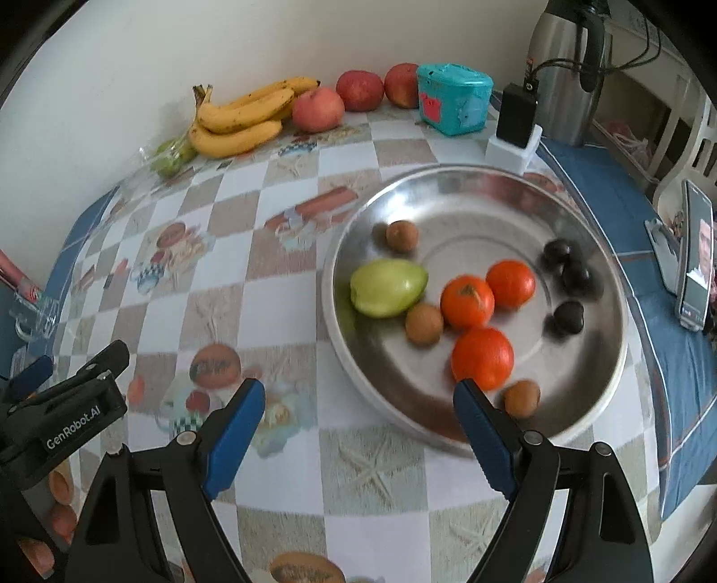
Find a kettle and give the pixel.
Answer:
[564, 72]

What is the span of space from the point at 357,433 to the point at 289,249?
0.16 m

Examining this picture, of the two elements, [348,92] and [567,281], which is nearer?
[567,281]

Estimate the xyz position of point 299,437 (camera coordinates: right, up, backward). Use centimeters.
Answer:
(-3.9, -8.6, -16.7)

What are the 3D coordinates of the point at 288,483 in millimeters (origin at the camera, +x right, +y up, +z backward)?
(-46, -117, -153)

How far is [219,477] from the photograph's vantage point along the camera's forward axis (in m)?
0.06

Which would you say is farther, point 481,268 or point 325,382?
point 481,268

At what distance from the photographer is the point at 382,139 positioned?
0.969 ft

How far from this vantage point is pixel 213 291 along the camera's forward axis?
0.760 ft

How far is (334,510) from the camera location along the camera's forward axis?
0.467 feet

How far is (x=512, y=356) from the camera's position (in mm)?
142

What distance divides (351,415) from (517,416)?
10.7 centimetres

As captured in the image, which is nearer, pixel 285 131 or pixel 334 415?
pixel 334 415

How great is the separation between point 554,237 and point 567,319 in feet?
0.28

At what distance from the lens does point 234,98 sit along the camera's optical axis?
356 mm

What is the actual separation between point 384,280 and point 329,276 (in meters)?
0.04

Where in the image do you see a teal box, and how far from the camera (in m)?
(453, 105), 0.245 m

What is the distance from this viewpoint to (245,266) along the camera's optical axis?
0.24 m

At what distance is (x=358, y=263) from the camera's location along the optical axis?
202 mm
